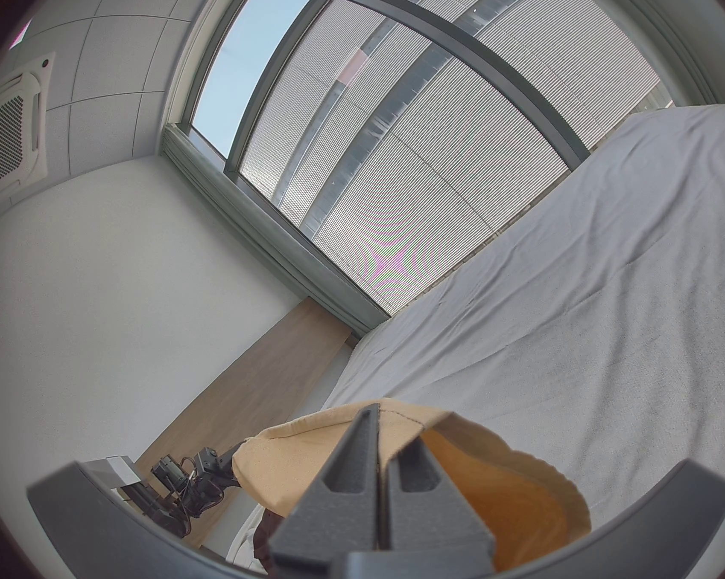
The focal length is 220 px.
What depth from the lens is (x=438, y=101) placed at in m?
0.827

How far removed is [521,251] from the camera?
1.916 ft

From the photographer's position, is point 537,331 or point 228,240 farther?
point 228,240

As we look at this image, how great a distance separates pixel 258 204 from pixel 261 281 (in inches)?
21.44

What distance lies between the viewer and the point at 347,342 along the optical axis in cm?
147.7

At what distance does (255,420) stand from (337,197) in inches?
49.72

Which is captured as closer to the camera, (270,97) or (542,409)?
(542,409)

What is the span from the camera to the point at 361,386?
84.6cm

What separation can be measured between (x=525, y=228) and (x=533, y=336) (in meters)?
0.548

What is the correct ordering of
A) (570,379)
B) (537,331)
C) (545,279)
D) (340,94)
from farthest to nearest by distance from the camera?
1. (340,94)
2. (545,279)
3. (537,331)
4. (570,379)

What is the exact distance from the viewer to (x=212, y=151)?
1488 millimetres

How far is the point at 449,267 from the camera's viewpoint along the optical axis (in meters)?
1.179

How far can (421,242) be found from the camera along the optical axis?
3.899 feet

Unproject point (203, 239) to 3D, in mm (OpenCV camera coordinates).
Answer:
(-1128, -350, 1355)

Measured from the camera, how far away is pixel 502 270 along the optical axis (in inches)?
24.27

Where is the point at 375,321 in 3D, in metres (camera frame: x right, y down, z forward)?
(0.082, 0.207, 1.411)

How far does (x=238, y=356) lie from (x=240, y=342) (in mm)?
85

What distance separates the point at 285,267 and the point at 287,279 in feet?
0.380

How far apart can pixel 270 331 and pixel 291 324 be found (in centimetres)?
14.1

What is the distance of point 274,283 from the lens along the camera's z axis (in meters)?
1.505

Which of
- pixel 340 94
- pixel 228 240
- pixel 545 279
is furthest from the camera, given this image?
pixel 228 240

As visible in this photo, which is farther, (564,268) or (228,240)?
(228,240)

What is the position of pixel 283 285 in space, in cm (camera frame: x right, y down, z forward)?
(-56.3, -2.6, 153.9)
